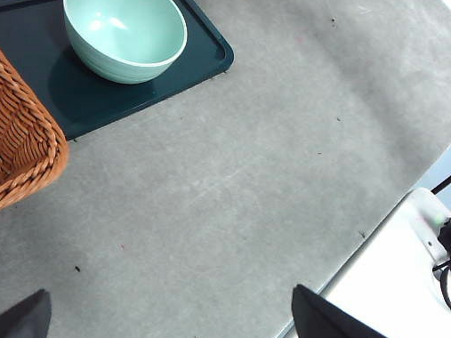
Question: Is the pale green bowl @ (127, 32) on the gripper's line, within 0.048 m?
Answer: nope

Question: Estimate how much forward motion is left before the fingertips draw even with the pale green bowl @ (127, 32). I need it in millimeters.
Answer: 379 mm

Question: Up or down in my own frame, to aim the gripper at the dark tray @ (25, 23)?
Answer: up

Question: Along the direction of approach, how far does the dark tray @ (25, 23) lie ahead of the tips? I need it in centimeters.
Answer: 34.4 cm

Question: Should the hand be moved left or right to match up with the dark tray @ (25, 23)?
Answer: left

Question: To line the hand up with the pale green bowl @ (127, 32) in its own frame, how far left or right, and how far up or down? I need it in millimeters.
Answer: 51 mm to the left, 89 mm up

